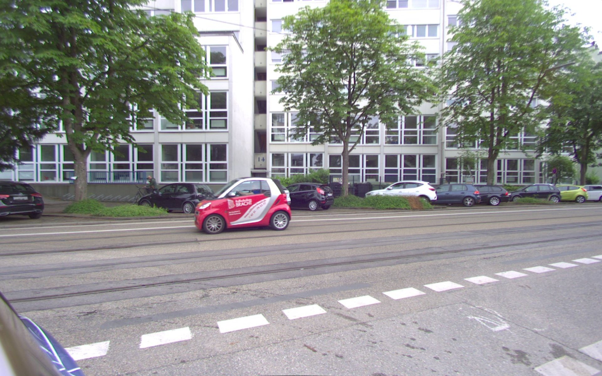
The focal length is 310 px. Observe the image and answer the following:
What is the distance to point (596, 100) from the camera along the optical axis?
27.4 m

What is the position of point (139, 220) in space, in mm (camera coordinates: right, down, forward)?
(-5928, 1236, 11828)

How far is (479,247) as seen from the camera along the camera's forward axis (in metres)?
6.82

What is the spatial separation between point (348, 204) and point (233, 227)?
35.1ft

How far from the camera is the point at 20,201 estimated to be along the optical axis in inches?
433

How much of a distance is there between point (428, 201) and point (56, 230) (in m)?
16.8

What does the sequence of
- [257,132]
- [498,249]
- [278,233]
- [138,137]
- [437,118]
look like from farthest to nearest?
[257,132] > [437,118] > [138,137] > [278,233] > [498,249]

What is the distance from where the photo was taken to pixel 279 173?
96.8 ft

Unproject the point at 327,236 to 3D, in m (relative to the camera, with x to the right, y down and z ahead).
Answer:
(0.80, 1.25, 8.13)

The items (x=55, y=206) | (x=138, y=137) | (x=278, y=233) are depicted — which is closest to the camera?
(x=278, y=233)

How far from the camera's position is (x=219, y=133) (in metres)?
22.6

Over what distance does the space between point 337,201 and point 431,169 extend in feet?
52.2

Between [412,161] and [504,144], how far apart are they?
12080mm

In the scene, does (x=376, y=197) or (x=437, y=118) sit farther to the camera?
(x=437, y=118)

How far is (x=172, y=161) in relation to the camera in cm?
2522

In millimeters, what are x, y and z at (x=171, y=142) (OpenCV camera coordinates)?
(-9090, -3185, 22841)

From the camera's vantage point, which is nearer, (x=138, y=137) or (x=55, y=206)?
(x=55, y=206)

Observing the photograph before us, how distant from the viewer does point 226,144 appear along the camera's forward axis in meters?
22.7

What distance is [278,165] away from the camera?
33500mm

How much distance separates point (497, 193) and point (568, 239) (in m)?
15.0

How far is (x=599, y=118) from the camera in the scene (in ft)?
83.7

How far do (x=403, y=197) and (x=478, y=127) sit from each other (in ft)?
40.0

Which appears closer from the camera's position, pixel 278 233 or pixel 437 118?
pixel 278 233
